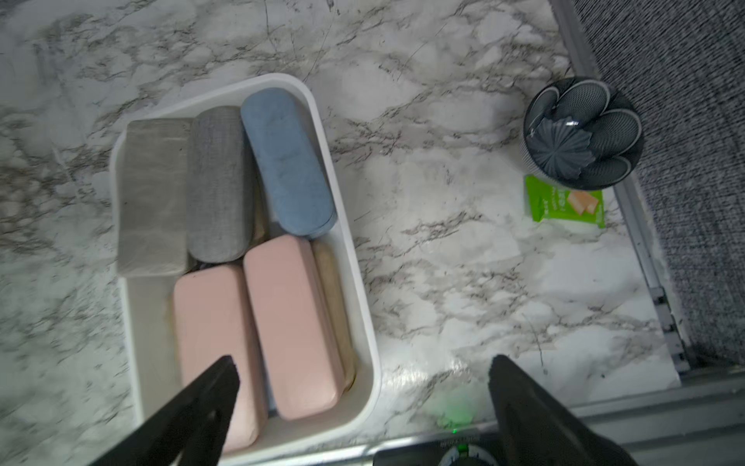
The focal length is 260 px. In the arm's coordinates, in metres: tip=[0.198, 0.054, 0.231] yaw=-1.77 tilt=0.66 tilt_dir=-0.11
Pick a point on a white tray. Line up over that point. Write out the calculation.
White tray: at (285, 437)
Spot straight below the gripper: (378, 311)
Gap right in the picture ≈ -0.086 m
Gap up in the picture ≈ -0.102 m
Picture right, in the arm's axes = (cos(yaw), sin(yaw)) = (cos(-1.77), sin(-1.77)) = (-0.198, -0.980)
Picture up, in the arm's axes = (-sin(yaw), cos(yaw)) = (0.980, -0.198)
Move = gap right × picture right + gap up × picture up = -0.086 × (-0.198, -0.980) + (-0.102) × (0.980, -0.198) = (-0.083, 0.104) m
Target = tip + move = (0.198, 0.054) + (-0.083, 0.104) = (0.115, 0.158) m
Distance to move = √((-0.083)² + 0.104²) = 0.133 m
Lined up to begin with (within 0.02 m)? 0.133 ≥ 0.02, so no
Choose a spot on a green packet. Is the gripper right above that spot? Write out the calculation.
Green packet: at (552, 204)
Spot straight below the gripper: (378, 311)
Gap right in the picture ≈ 0.202 m
Gap up in the picture ≈ 0.115 m
Picture right, in the arm's axes = (cos(yaw), sin(yaw)) = (cos(-1.77), sin(-1.77)) = (-0.198, -0.980)
Picture up, in the arm's axes = (-sin(yaw), cos(yaw)) = (0.980, -0.198)
Move = gap right × picture right + gap up × picture up = 0.202 × (-0.198, -0.980) + 0.115 × (0.980, -0.198) = (0.073, -0.221) m
Target = tip + move = (0.198, 0.054) + (0.073, -0.221) = (0.271, -0.167) m
Distance to move = √(0.073² + (-0.221)²) = 0.233 m
Lined up (within 0.02 m)? 0.233 ≥ 0.02, so no
